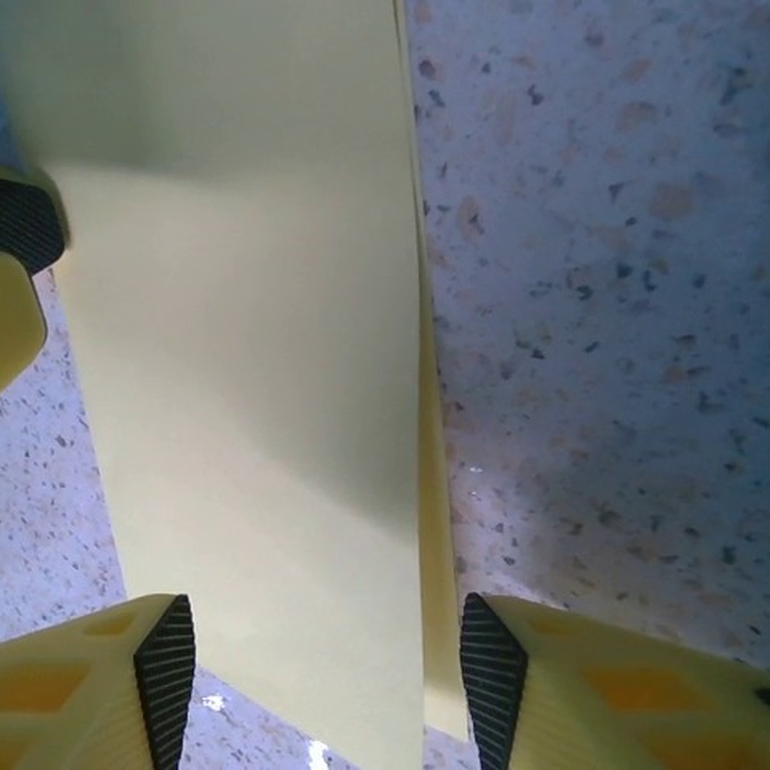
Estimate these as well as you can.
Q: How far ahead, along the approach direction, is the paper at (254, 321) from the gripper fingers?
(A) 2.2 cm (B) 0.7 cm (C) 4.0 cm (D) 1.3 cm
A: (C) 4.0 cm
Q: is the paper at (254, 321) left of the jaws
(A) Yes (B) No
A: (A) Yes
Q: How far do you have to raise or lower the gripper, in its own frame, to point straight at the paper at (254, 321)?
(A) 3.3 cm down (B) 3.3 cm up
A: (B) 3.3 cm up
